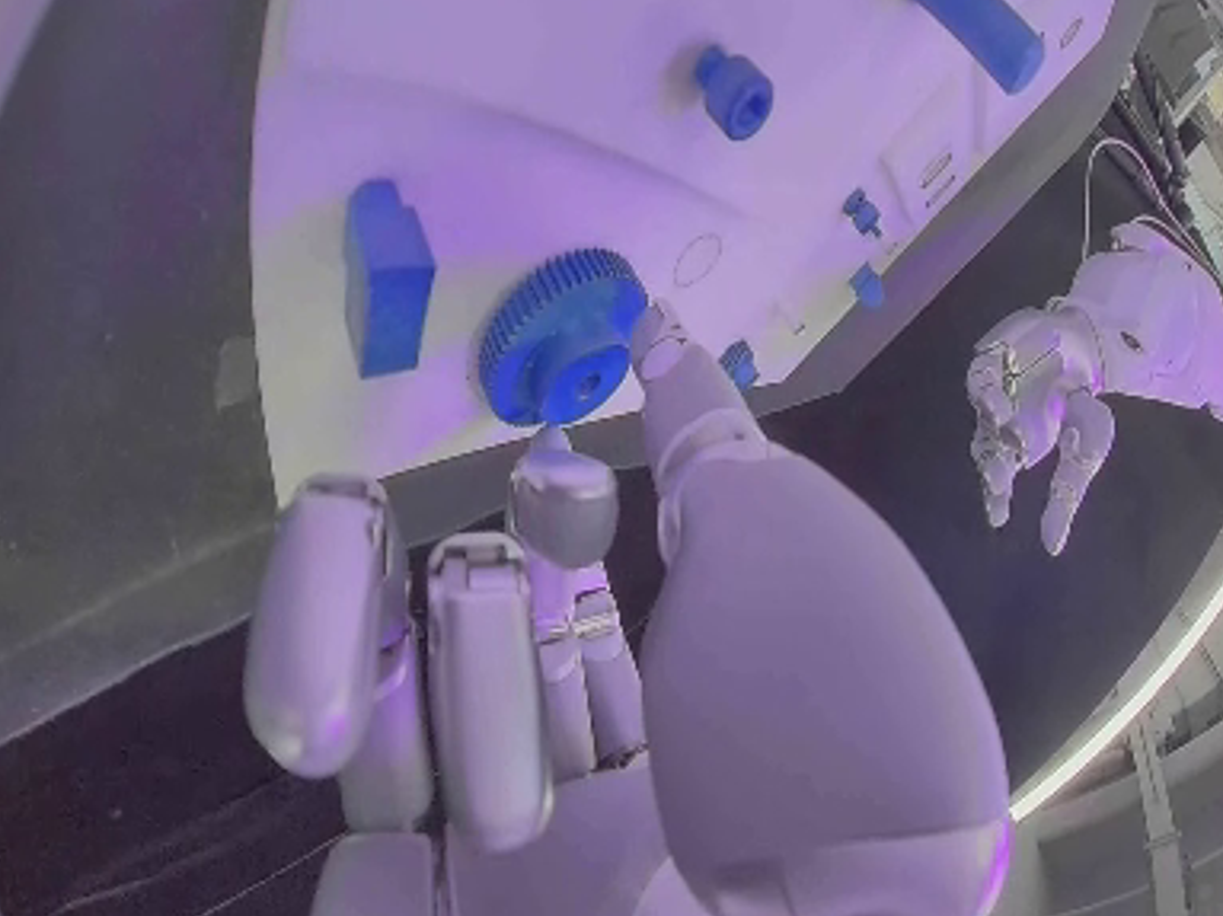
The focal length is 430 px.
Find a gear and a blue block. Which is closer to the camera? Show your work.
Gear: at (569, 333), depth ≈ 12.2 cm
Blue block: at (391, 272), depth ≈ 5.7 cm
Compare the depths: 5.7 < 12.2
Closer to the camera: blue block
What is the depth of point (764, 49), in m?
0.087
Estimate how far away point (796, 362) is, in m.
0.386
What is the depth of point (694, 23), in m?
0.072
